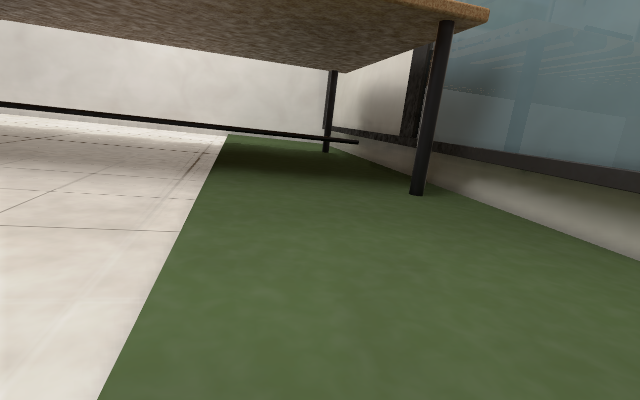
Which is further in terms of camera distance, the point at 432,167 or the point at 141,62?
the point at 141,62

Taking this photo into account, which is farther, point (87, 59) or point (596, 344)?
point (87, 59)

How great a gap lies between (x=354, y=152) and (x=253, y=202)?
2.131 metres

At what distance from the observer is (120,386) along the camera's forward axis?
0.305m

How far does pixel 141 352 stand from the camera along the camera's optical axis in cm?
35.0

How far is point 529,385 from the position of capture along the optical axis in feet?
1.210

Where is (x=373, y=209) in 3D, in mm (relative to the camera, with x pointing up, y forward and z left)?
(-30, 1082, -168)

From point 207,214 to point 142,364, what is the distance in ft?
1.708

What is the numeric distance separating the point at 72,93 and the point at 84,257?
3.623 m

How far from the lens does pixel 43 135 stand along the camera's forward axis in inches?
83.25

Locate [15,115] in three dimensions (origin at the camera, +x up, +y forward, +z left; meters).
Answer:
(0.804, 3.287, 2.898)

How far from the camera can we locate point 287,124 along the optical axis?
3917 mm

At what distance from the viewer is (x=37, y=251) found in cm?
60.5

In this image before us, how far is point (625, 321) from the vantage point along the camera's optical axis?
539mm

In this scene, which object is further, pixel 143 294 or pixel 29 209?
pixel 29 209

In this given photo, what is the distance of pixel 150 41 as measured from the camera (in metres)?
2.453

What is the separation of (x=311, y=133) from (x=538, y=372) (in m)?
3.753

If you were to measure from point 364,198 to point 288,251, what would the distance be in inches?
24.49

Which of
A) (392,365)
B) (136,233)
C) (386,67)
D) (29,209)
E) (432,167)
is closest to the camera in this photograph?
(392,365)

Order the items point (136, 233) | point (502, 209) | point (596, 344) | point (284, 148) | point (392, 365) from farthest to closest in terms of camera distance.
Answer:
point (284, 148)
point (502, 209)
point (136, 233)
point (596, 344)
point (392, 365)

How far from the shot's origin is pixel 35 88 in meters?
3.311

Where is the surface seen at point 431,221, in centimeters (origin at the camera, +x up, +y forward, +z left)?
(-6.3, 101.9, -32.9)

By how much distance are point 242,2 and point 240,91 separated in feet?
8.143
